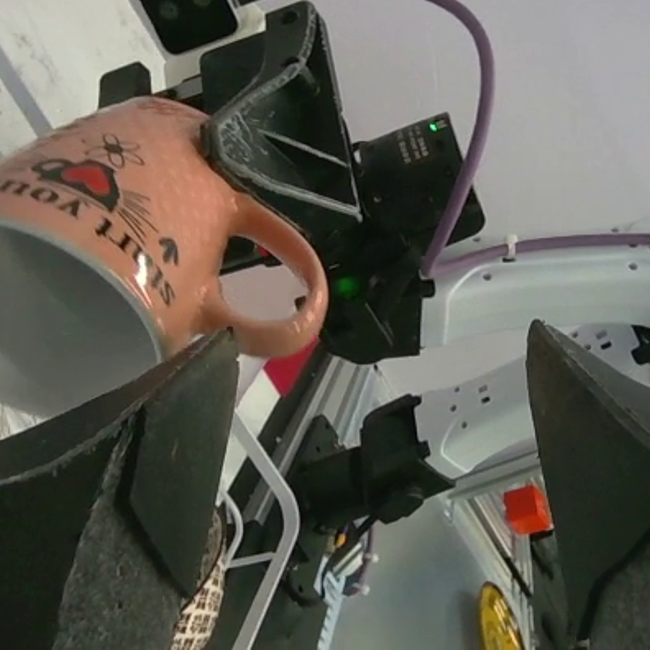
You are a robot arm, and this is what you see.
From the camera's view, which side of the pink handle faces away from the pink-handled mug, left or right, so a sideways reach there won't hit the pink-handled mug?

right

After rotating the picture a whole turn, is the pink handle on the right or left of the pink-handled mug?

right

